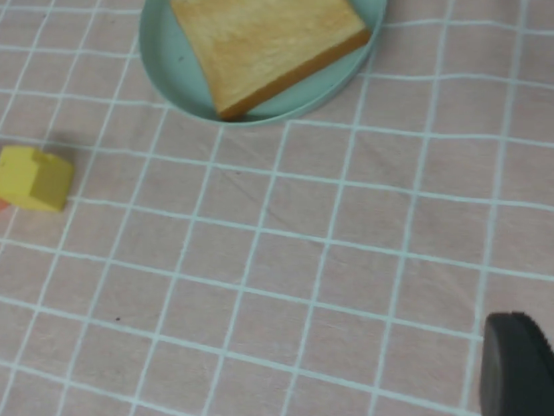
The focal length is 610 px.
Range to the spot at pixel (35, 8)?
Answer:
0.544 m.
How far does the camera sit from the spot at pixel (150, 51)?
Answer:
Close to 0.464 m.
Which has the larger depth value, the spot at pixel (100, 32) or the spot at pixel (370, 390)?
Answer:
Probably the spot at pixel (100, 32).
Please report the distance between the lens and the spot at pixel (250, 114).
Answer:
0.425 m or so.
Tell me how far it is between the spot at pixel (498, 288) and the spot at pixel (150, 51).
Answer:
roughly 0.301 m
The spot at pixel (498, 288): less than 0.2 m from camera?
Answer:
No
Compute the depth of the spot at pixel (385, 304) in camera coordinates.
Answer:
Close to 0.350 m.
